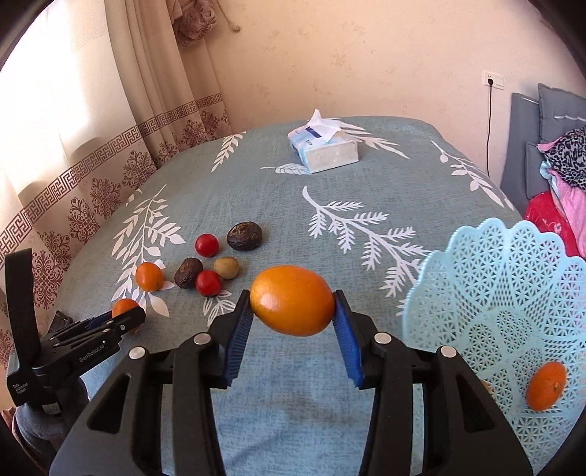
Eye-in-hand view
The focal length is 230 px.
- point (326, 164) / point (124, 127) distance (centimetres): 60.1
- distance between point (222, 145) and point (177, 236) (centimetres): 32.8
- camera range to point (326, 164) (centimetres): 34.9
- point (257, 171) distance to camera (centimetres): 40.5
